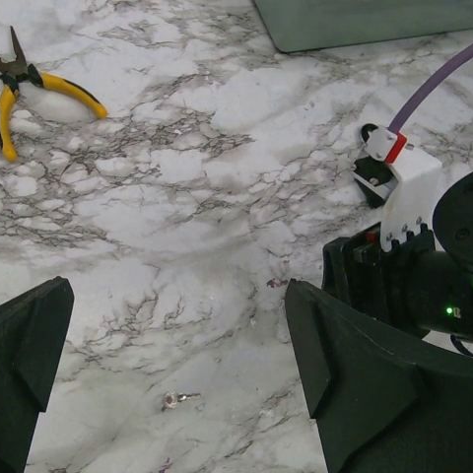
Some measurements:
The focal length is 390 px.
Is 11 cm more than the distance from the fingertips to the tiny silver-grey metal key? True or false? -> false
Tell me how far the end effector's fingertips are from the yellow-handled pliers. Report lengths in cm. -> 36.4 cm
